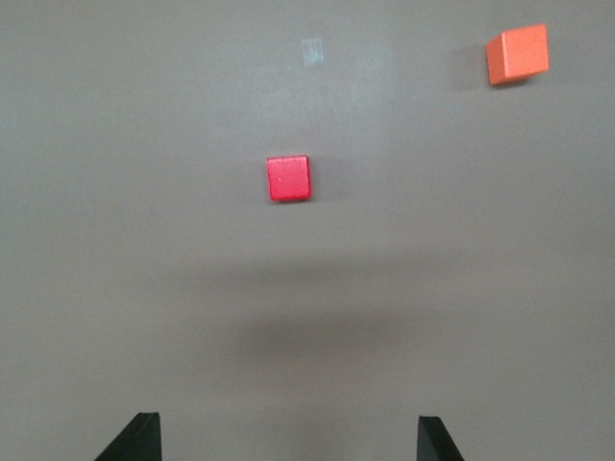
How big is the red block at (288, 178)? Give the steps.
Real size ≈ 5.1 cm
Edge pixels: (287, 157), (290, 201)
Size in pixels = √((290 - 287)² + (201 - 157)²) = 44 px
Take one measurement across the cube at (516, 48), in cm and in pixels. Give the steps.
Real size ≈ 5.3 cm
Edge pixels: (513, 30), (522, 78)
Size in pixels = √((522 - 513)² + (78 - 30)²) = 49 px
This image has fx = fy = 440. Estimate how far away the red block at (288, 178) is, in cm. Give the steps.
Distance = focal length · real size / size in pixels = 440 · 5.1 / 44 = 51.0 cm
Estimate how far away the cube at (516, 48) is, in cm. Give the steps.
Distance = focal length · real size / size in pixels = 440 · 5.3 / 49 = 47.6 cm
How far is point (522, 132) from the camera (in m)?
0.546
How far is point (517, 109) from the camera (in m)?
0.540
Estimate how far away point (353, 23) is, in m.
0.518
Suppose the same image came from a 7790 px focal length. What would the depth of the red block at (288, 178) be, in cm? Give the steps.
Distance = focal length · real size / size in pixels = 7790 · 5.1 / 44 = 902.9 cm
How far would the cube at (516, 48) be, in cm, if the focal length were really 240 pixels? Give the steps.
Distance = focal length · real size / size in pixels = 240 · 5.3 / 49 = 26.0 cm
